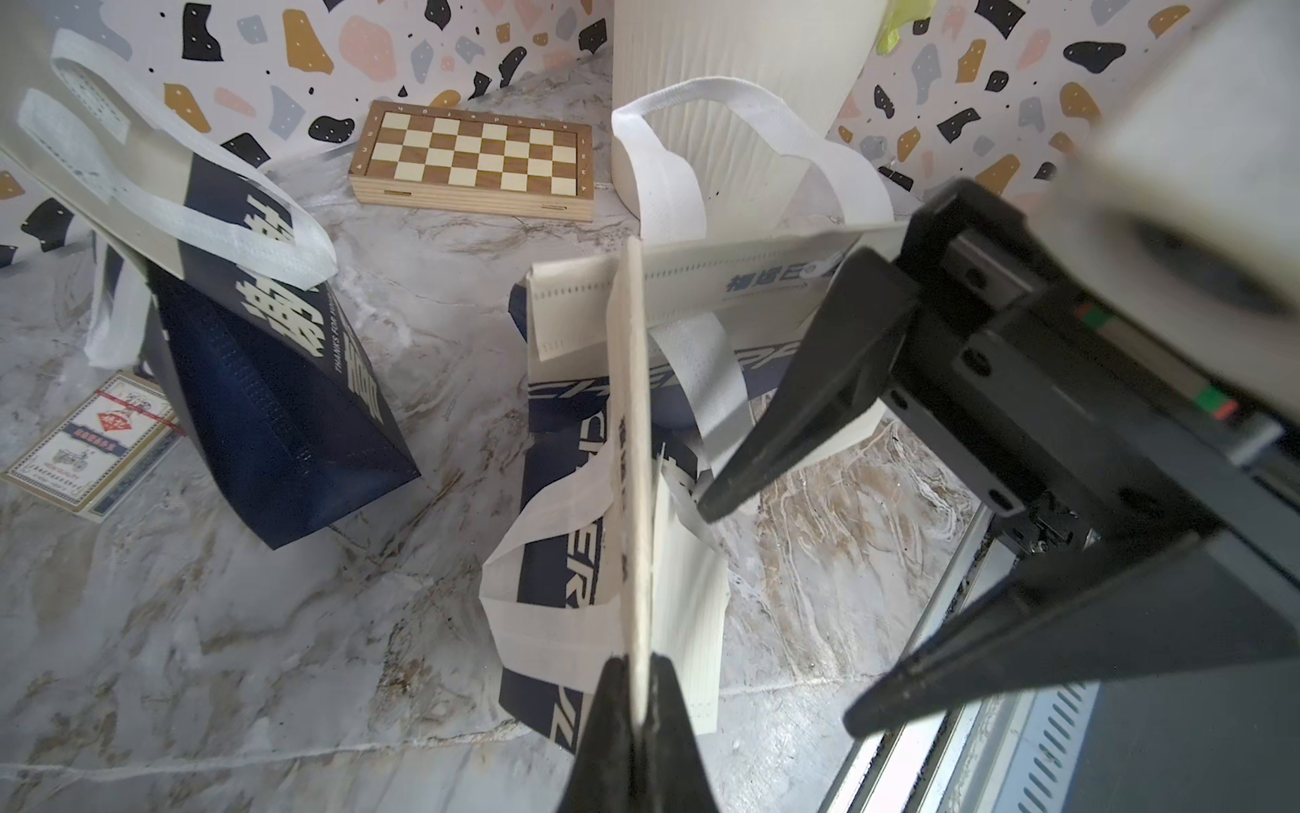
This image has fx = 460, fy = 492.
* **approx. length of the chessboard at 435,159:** 0.234 m
